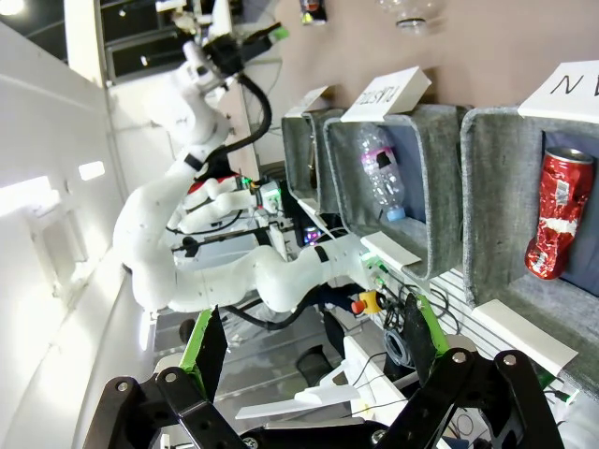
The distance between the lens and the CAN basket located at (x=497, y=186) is 326 mm.
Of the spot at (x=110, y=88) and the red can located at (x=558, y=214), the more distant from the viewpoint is the spot at (x=110, y=88).
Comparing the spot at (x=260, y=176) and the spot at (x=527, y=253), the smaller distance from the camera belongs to the spot at (x=527, y=253).
